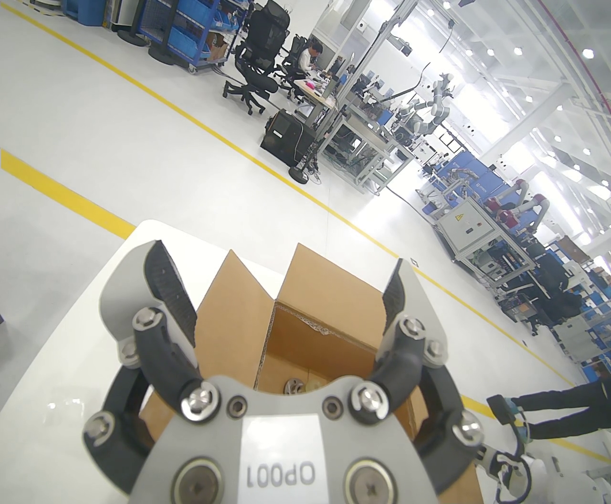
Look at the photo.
Query: Give me the direct distance from point (361, 274) to point (103, 38). [m] Return JSON.
Result: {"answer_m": 3.58}
Query: Give me the direct distance from point (486, 412) to point (464, 249). [m] Return JSON.
Result: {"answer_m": 2.79}
Query: Give me the direct distance from point (337, 186) to point (520, 78). [m] Return JSON.
Result: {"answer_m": 6.05}
